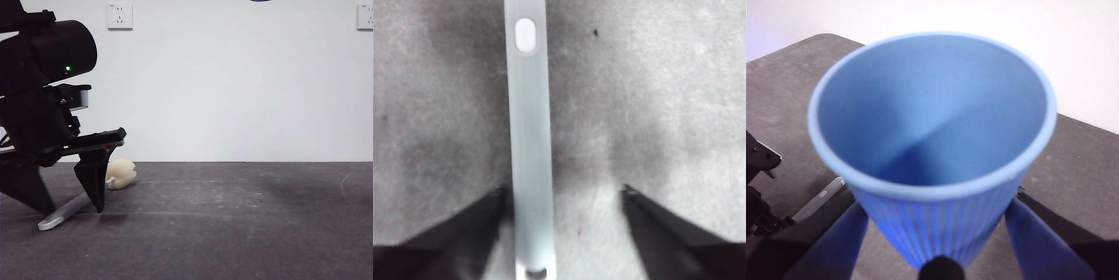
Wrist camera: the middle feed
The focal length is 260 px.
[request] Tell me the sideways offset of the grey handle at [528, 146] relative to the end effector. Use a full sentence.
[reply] For the fingers to line up with the grey handle at [528, 146], the hand should shift 1.6 cm left.
